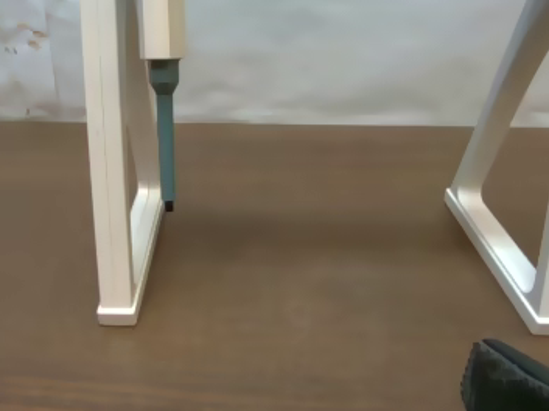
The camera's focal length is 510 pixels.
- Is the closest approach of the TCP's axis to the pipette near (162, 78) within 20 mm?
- No.
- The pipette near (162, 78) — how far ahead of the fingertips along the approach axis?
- 7.7 in.
